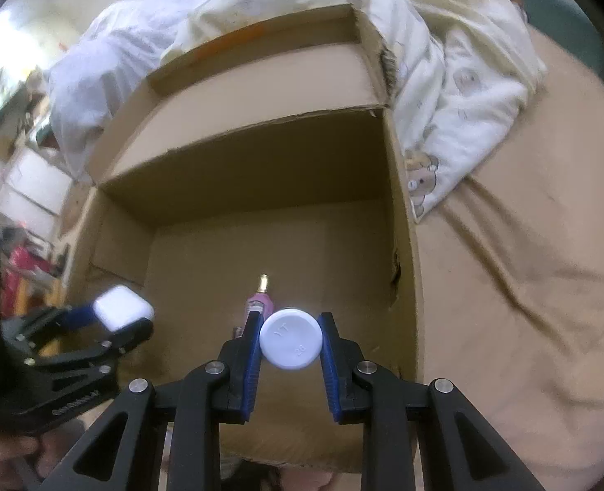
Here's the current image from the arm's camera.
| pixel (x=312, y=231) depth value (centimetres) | 22 |
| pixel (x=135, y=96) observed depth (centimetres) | 24 |
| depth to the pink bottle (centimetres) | 20 |
